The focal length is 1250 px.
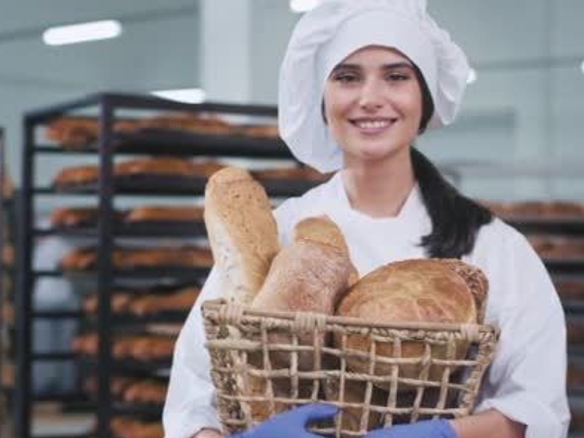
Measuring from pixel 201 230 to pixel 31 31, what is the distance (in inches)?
198

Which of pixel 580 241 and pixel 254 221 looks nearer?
pixel 254 221

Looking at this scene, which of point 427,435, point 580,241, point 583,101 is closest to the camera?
point 427,435

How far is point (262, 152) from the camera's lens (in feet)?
16.4

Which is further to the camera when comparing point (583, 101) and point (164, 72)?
point (164, 72)

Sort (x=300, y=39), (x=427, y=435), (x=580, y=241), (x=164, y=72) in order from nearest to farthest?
(x=427, y=435), (x=300, y=39), (x=580, y=241), (x=164, y=72)

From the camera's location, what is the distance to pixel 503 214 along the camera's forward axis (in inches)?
239

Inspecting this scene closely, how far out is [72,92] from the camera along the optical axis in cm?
976

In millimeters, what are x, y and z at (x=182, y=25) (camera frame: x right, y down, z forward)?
(-823, -1447, 9403)

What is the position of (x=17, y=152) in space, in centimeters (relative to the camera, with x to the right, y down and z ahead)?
(-209, -51, 957)

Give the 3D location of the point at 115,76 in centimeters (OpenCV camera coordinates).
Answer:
(-136, -110, 967)

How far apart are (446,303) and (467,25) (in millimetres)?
6884

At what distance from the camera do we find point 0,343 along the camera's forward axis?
535 cm

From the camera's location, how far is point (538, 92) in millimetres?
7926

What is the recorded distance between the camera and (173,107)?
476cm

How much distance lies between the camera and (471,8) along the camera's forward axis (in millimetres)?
8008

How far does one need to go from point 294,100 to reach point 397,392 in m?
0.48

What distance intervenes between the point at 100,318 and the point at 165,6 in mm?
5239

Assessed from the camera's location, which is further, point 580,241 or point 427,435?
point 580,241

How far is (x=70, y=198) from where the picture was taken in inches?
385

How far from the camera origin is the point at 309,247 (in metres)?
1.37

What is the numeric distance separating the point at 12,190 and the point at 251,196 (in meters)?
6.35

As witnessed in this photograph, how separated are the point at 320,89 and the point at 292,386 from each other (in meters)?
0.49
